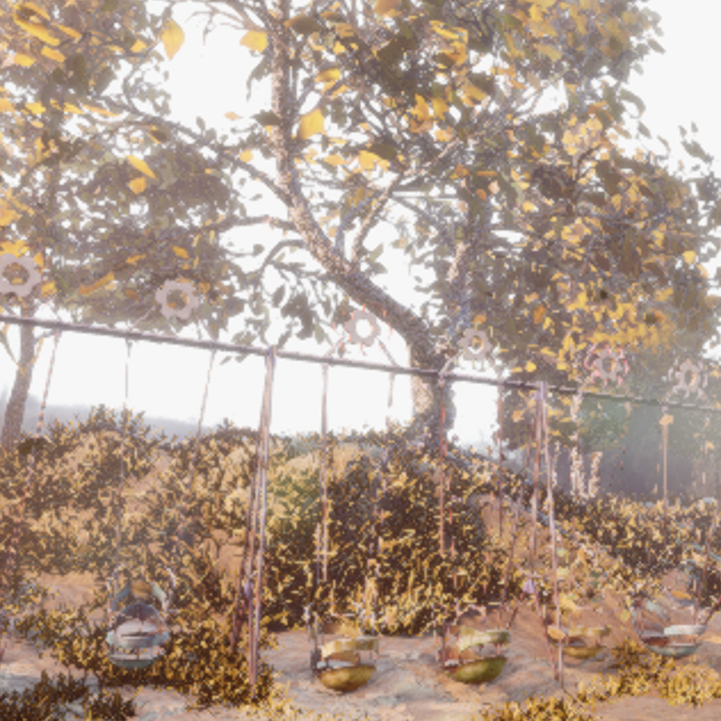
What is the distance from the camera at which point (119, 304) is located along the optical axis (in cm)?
4957

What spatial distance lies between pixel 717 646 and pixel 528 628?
5.11 m

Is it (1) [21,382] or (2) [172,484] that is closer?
(2) [172,484]

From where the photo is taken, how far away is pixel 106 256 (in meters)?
48.6

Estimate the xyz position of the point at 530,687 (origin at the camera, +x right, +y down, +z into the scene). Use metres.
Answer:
(3.43, 6.59, 13.87)

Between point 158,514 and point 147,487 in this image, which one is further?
point 147,487

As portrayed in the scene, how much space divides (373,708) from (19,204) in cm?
3431

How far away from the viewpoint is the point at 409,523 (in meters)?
21.0

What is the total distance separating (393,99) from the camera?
22563 millimetres

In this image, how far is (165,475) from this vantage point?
2696 cm

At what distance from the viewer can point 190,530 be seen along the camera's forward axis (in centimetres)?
2185

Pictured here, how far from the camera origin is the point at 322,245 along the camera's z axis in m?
26.6

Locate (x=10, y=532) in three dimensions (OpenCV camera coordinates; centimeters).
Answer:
(-1044, 543, 2441)

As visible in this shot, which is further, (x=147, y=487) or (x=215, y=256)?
(x=215, y=256)

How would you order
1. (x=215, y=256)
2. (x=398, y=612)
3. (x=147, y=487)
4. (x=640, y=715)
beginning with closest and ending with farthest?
(x=640, y=715) < (x=398, y=612) < (x=147, y=487) < (x=215, y=256)

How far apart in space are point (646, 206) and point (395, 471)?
41865mm

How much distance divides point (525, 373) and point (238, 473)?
39.1m

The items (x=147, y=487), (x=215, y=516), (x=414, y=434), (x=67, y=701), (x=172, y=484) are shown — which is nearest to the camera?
(x=67, y=701)

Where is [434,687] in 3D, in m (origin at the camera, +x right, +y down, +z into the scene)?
(1.57, 6.75, 14.52)

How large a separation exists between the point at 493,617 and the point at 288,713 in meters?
9.62

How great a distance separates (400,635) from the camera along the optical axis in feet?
57.7

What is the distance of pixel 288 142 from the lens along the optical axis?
2645cm

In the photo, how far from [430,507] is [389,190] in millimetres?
10697
